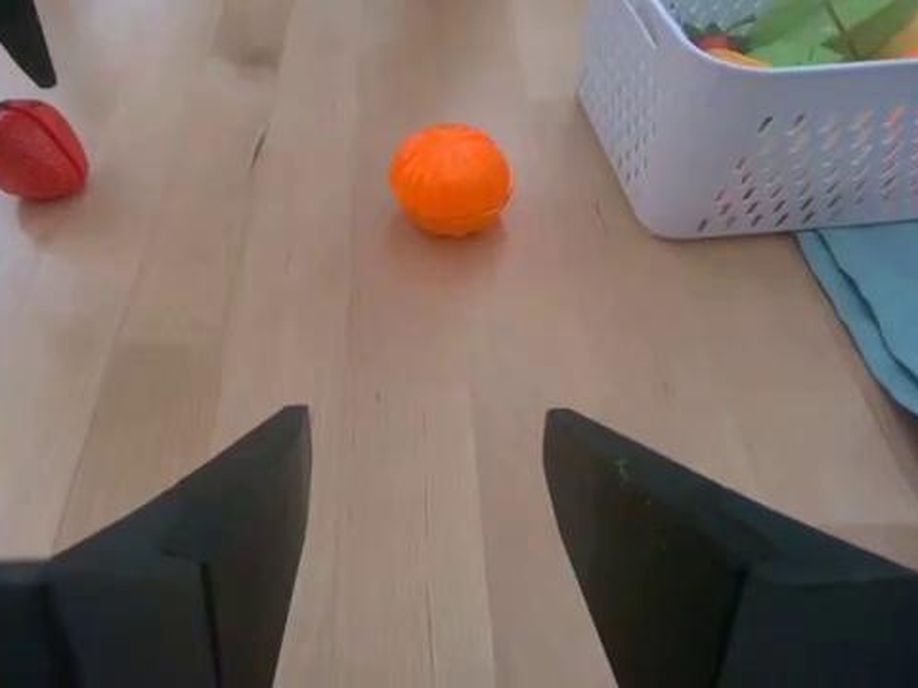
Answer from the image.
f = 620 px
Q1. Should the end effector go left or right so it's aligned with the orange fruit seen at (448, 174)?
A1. right

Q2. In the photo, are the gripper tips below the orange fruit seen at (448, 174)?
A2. yes

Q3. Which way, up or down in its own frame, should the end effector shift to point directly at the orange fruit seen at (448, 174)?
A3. up

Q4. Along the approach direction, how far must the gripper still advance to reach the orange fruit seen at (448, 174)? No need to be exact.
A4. 17 cm

